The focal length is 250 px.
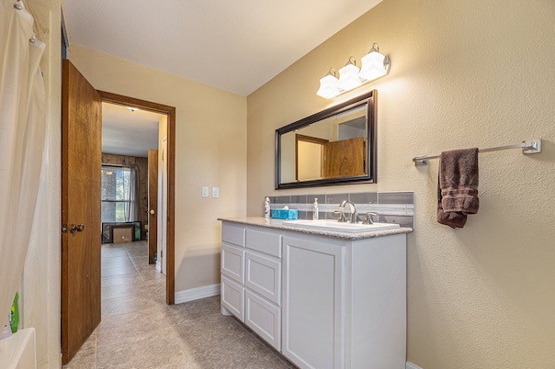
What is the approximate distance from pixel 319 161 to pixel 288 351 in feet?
4.42

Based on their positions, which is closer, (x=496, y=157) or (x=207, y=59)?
(x=496, y=157)

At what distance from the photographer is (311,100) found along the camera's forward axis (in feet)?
7.14

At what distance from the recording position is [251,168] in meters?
3.02

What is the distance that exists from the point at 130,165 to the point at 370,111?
6.92m

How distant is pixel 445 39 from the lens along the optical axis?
135cm

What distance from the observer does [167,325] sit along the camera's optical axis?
2.14 metres

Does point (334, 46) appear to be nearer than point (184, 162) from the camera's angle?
Yes

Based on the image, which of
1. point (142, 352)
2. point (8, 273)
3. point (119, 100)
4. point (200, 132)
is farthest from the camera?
point (200, 132)

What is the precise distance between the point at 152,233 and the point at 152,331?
2.42 meters

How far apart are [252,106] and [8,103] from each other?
2314mm

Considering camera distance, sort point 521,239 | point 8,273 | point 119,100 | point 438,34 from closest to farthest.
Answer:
point 8,273, point 521,239, point 438,34, point 119,100

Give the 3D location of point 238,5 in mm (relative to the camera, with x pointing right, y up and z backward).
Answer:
(-259, 1194, -1706)

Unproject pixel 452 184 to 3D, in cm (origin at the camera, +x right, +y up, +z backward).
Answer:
(84, 0, -121)

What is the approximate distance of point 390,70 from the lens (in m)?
1.60

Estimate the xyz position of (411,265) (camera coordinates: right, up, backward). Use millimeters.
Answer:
(771, -468, -1449)

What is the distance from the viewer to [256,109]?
2.93 metres

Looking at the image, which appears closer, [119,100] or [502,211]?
[502,211]

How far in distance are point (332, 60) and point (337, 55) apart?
2.3 inches

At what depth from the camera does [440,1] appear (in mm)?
1367

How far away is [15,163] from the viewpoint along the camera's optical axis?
946 millimetres

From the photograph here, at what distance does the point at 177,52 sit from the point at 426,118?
81.3 inches

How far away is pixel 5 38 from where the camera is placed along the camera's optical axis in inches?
34.8
